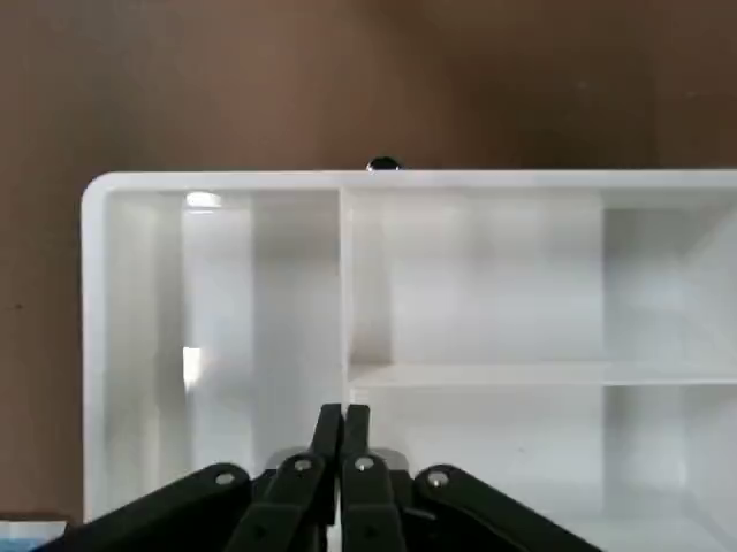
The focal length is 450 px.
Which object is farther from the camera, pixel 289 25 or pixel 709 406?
pixel 289 25

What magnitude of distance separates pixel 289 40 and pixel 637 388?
0.306m

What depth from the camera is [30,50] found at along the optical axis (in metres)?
0.302

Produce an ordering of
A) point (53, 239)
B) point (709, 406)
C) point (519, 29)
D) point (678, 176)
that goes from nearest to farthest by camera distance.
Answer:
point (678, 176) < point (709, 406) < point (53, 239) < point (519, 29)

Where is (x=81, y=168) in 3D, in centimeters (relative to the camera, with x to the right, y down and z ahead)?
(-19.8, -7.8, 30.4)

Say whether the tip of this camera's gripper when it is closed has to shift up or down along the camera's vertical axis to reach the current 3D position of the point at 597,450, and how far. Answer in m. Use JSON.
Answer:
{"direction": "down", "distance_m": 0.023}

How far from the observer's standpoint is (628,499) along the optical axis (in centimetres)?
19.5

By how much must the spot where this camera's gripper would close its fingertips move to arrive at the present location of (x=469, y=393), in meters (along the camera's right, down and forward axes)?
(0.051, -0.003, 0.036)

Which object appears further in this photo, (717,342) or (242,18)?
(242,18)

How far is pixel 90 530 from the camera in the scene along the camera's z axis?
0.279ft

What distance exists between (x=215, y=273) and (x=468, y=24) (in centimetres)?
26.9

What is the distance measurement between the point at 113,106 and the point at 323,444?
11.73 inches

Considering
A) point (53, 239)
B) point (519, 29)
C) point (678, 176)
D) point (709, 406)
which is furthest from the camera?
point (519, 29)

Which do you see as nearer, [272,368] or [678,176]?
[678,176]

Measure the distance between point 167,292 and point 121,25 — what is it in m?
0.233

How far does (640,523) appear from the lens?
0.194 metres

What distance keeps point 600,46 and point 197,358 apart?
359 millimetres

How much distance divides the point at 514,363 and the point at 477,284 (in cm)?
3.9

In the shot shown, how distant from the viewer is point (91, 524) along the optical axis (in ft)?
0.278

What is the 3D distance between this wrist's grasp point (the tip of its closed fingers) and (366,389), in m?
0.030

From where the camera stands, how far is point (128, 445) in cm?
14.4

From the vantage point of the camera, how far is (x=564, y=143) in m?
0.333

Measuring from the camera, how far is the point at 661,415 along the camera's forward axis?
0.194 meters

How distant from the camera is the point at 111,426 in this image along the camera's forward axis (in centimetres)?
12.8

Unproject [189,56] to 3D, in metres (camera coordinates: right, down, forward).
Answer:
(-0.127, -0.159, 0.311)

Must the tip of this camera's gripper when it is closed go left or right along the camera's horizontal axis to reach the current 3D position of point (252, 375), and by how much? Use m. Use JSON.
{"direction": "left", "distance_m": 0.044}

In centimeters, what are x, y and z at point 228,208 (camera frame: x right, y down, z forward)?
(-6.1, -3.2, 19.3)
